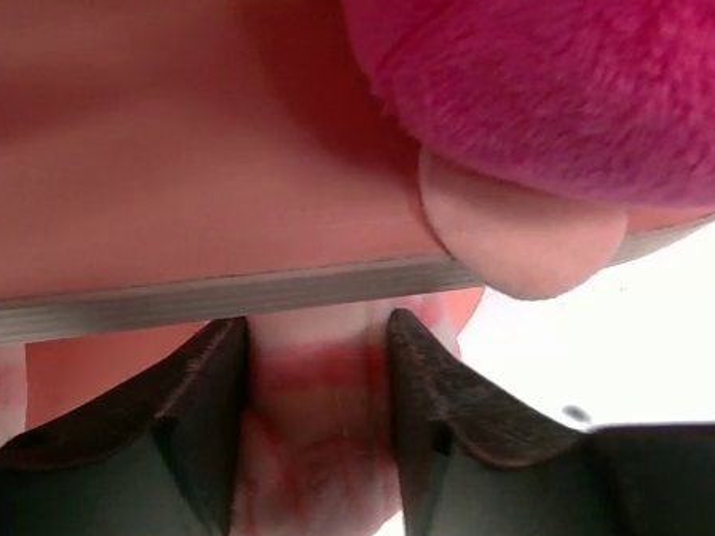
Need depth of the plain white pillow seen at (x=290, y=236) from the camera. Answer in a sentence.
I can't see the plain white pillow here.
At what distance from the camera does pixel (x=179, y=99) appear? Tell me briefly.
7.5 cm.
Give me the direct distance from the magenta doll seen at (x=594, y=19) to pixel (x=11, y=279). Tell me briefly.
Best guess: 6.0 cm.
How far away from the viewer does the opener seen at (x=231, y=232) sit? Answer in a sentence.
I don't see the opener anywhere in the frame.
